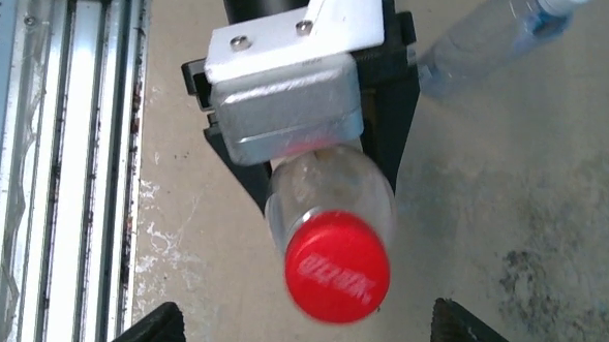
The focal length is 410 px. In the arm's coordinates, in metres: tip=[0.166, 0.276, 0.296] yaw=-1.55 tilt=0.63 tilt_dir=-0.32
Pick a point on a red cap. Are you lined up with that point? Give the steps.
Red cap: pixel (336, 259)
Going straight down, the gripper lands at: (290, 303)
Gap right in the image ~ 0.012 m
Gap up in the image ~ 0.013 m
Image right, in the arm's axes = (cos(yaw), sin(yaw)) = (cos(-1.55), sin(-1.55)) = (0.021, -1.000)
Image up, in the arm's axes = (-sin(yaw), cos(yaw)) = (1.000, 0.021)
Move = gap right * image right + gap up * image up = 0.012 * (0.021, -1.000) + 0.013 * (1.000, 0.021) = (0.013, -0.012) m
Target = tip + move = (0.166, 0.276) + (0.013, -0.012) = (0.179, 0.264) m
Length of the move = sqrt(0.013**2 + (-0.012)**2) = 0.018 m
Lined up (within 0.02 m)? 0.018 < 0.02, so yes
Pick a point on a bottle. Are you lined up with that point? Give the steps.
Bottle: pixel (529, 11)
Going straight down, the gripper lands at: (290, 303)
Gap right in the image ~ 0.196 m
Gap up in the image ~ 0.167 m
Image right, in the arm's axes = (cos(yaw), sin(yaw)) = (cos(-1.55), sin(-1.55)) = (0.021, -1.000)
Image up, in the arm's axes = (-sin(yaw), cos(yaw)) = (1.000, 0.021)
Move = gap right * image right + gap up * image up = 0.196 * (0.021, -1.000) + 0.167 * (1.000, 0.021) = (0.171, -0.192) m
Target = tip + move = (0.166, 0.276) + (0.171, -0.192) = (0.337, 0.084) m
Length of the move = sqrt(0.171**2 + (-0.192)**2) = 0.257 m
Lined up (within 0.02 m)? 0.257 >= 0.02, so no
